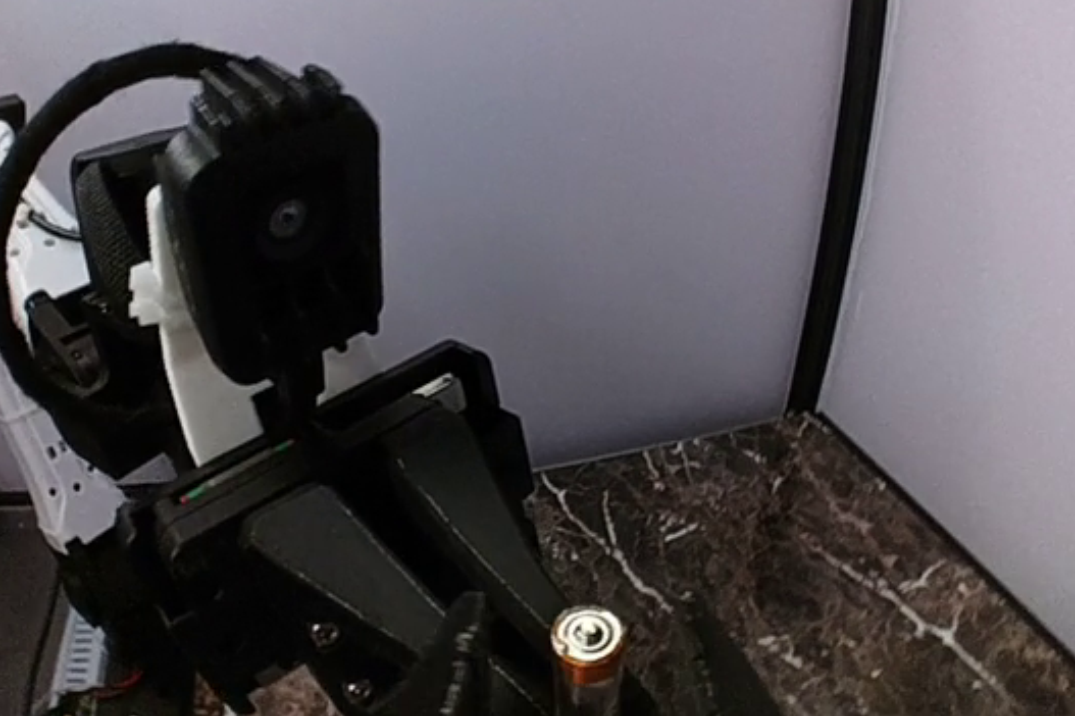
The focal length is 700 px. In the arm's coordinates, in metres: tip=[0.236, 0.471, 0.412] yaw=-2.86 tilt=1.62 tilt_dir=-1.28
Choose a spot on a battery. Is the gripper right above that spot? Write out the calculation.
Battery: at (586, 635)
Where the gripper would land: (581, 618)
Offset right in the image ≈ 0.001 m
Offset up in the image ≈ -0.005 m
Image right, in the arm's axes = (cos(yaw), sin(yaw)) = (cos(-2.86), sin(-2.86)) = (-0.961, -0.278)
Image up, in the arm's axes = (-sin(yaw), cos(yaw)) = (0.278, -0.961)
Move = offset right × image right + offset up × image up = 0.001 × (-0.961, -0.278) + (-0.005) × (0.278, -0.961) = (-0.002, 0.005) m
New position = tip + move = (0.236, 0.471) + (-0.002, 0.005) = (0.234, 0.476) m
Distance to move = √((-0.002)² + 0.005²) = 0.005 m
Lined up (within 0.02 m)? 0.005 < 0.02, so yes
